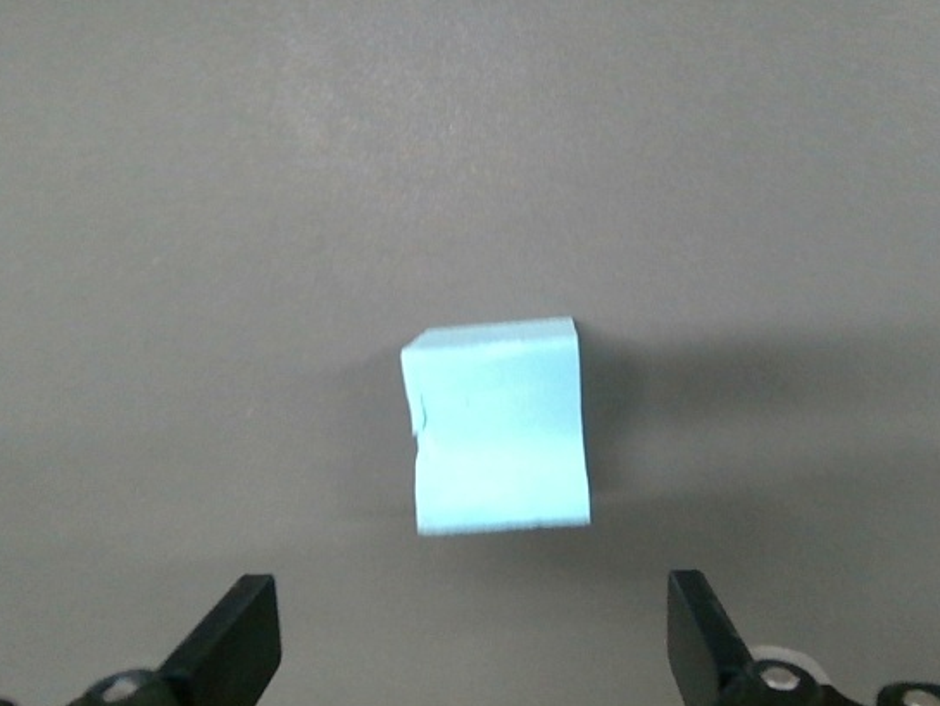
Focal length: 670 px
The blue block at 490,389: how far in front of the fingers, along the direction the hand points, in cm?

5.4 cm

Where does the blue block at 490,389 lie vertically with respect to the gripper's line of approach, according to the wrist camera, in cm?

up 4.9 cm

